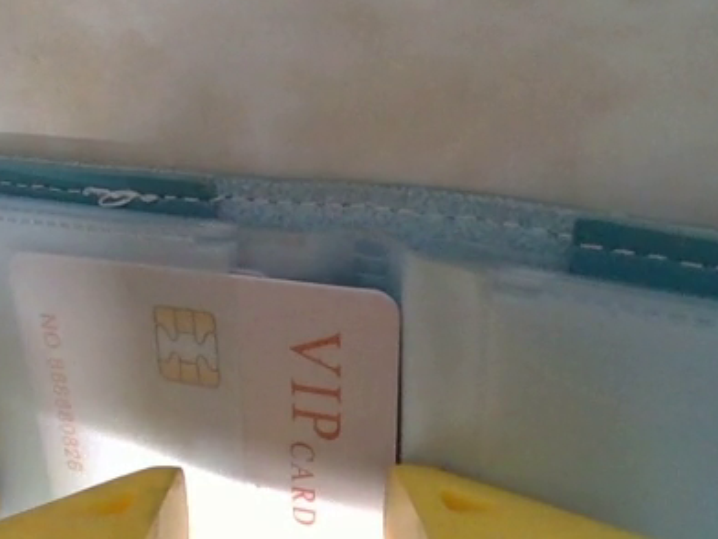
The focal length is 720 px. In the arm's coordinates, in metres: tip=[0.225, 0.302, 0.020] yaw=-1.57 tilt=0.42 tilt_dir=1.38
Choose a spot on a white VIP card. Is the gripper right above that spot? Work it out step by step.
White VIP card: pixel (257, 384)
Going straight down, the gripper lands at: (300, 481)
Gap right in the picture ≈ -0.006 m
Gap up in the picture ≈ 0.014 m
Picture right, in the arm's axes = (cos(yaw), sin(yaw)) = (cos(-1.57), sin(-1.57)) = (0.001, -1.000)
Picture up, in the arm's axes = (-sin(yaw), cos(yaw)) = (1.000, 0.001)
Move = gap right × picture right + gap up × picture up = -0.006 × (0.001, -1.000) + 0.014 × (1.000, 0.001) = (0.014, 0.006) m
New position = tip + move = (0.225, 0.302) + (0.014, 0.006) = (0.239, 0.308) m
Length of the move = √(0.014² + 0.006²) = 0.015 m
Lined up (within 0.02 m)? 0.015 < 0.02, so yes
